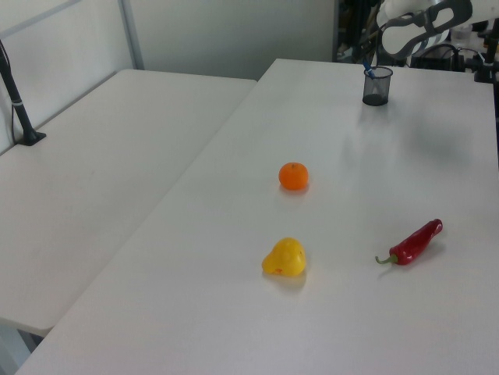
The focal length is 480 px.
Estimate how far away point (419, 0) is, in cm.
117.7
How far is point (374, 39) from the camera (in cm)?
136.2
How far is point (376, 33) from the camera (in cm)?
134.6
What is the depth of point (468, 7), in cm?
100.7
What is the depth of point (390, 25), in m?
1.176
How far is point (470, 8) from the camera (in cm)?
100.7
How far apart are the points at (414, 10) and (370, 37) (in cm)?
17.8
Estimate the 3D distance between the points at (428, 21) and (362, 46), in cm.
31.0
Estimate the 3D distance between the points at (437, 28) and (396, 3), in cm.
19.5
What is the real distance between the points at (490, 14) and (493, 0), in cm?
3.4
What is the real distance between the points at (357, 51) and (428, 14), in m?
0.334
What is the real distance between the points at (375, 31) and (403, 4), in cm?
14.4
